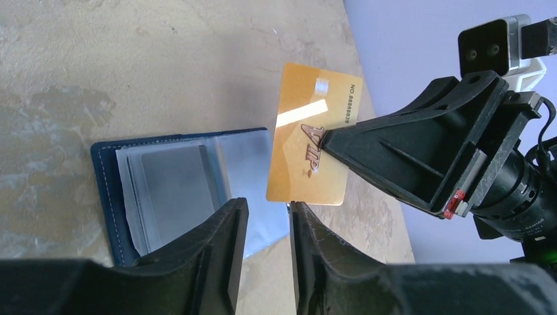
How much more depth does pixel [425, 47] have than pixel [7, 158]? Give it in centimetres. Approximately 41.3 cm
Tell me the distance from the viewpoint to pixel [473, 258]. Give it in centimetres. Approximately 64.1 cm
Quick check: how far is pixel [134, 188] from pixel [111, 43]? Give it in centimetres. Approximately 9.2 cm
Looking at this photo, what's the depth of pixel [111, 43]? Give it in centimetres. Approximately 17.5 cm
